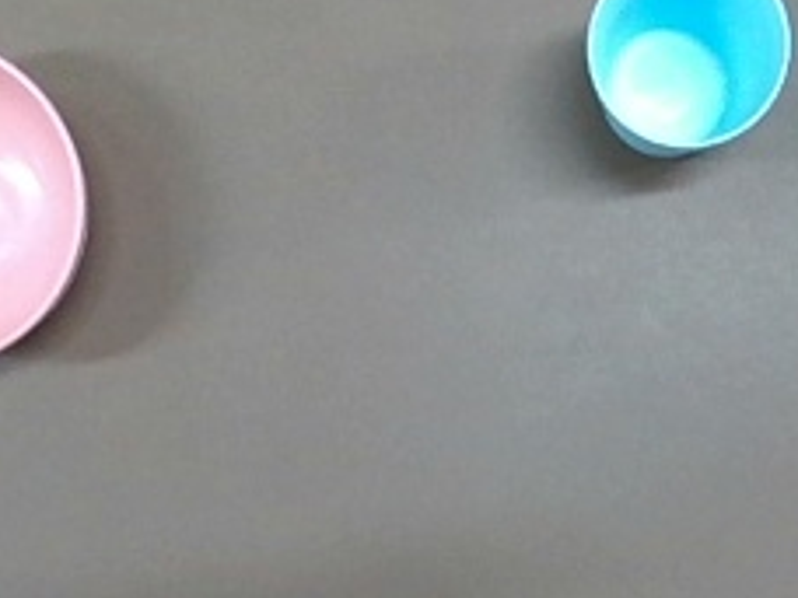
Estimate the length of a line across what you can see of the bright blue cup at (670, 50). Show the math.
Physical span ≈ 8.1 cm
Opposite edges: (589, 50), (789, 50)
Apparent span = 789 − 589 = 200 px
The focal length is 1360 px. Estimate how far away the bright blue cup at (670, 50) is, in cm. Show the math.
Depth = focal length × physical span / apparent span = 1360 × 8.1 / 200 = 55.1 cm
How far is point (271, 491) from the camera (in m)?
0.604
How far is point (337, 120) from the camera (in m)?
0.590
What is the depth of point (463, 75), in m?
0.587
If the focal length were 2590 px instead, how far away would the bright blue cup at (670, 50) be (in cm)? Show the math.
Depth = focal length × physical span / apparent span = 2590 × 8.1 / 200 = 104.9 cm
